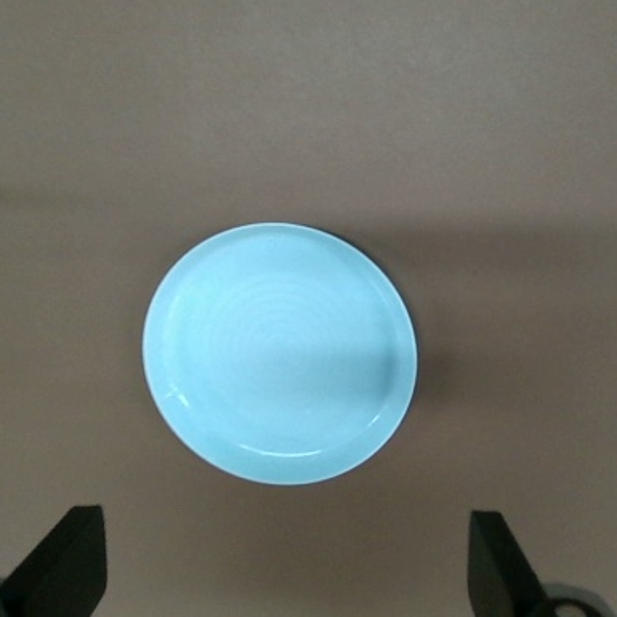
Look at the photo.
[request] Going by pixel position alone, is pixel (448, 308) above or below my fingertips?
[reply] above
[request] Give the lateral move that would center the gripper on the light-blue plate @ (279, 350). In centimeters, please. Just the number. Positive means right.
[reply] -2.4
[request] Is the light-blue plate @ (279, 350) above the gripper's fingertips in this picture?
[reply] yes
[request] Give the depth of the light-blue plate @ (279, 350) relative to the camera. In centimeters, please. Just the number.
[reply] 42.9
